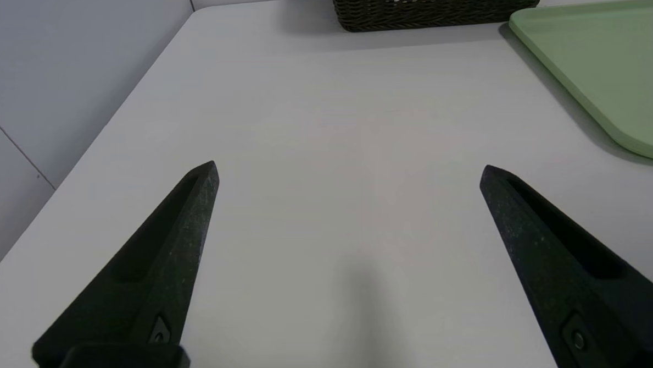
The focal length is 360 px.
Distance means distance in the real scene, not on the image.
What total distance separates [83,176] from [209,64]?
19.6 centimetres

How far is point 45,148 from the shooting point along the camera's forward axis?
0.931 ft

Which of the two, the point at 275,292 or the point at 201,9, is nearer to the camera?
the point at 275,292

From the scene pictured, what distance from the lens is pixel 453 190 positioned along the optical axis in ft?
0.78

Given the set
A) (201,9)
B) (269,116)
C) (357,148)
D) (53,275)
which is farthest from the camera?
(201,9)

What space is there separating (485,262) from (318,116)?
183 millimetres

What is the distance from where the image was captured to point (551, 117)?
286 millimetres

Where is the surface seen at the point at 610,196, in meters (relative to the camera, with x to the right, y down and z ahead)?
(0.179, 0.008, 0.224)

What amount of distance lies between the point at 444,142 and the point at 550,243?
197mm

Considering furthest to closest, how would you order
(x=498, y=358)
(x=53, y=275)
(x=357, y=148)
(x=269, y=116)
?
(x=269, y=116) > (x=357, y=148) > (x=53, y=275) > (x=498, y=358)

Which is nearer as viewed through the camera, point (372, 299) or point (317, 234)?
point (372, 299)

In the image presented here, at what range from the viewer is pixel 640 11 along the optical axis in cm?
40.4

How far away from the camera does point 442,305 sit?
7.17 inches

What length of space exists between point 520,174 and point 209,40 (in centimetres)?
40.6

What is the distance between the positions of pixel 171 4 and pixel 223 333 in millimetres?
487

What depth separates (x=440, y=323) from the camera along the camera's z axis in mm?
175

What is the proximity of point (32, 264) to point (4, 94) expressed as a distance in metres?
0.13

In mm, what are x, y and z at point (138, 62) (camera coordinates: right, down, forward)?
(-226, -146, 419)

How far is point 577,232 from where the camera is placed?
3.45 inches

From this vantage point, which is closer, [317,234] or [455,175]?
[317,234]

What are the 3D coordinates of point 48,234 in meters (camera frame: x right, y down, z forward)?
(-0.192, 0.035, 0.238)

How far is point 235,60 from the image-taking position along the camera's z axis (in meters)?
0.41

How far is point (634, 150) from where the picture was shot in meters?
0.24
